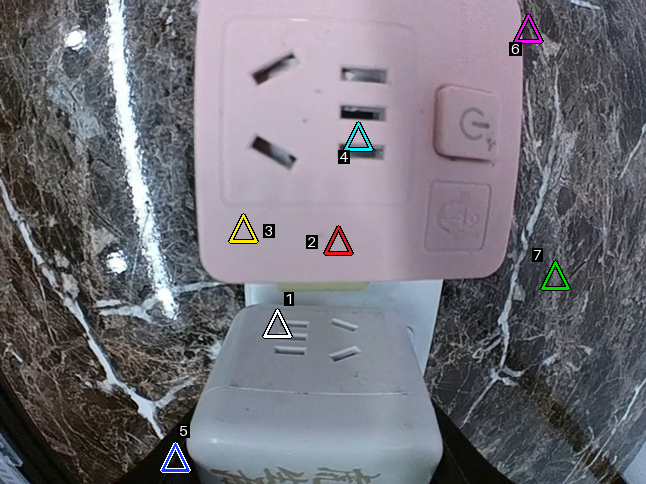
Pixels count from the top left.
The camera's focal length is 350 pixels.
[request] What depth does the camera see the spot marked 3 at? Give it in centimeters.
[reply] 5.5 centimetres
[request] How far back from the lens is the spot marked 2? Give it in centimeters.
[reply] 5.8 centimetres
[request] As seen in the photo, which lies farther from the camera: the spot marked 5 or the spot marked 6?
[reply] the spot marked 6
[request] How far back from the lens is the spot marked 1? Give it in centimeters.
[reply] 9.6 centimetres
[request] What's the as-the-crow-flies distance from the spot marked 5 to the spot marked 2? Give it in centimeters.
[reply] 6.5 centimetres
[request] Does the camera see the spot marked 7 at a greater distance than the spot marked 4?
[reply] yes
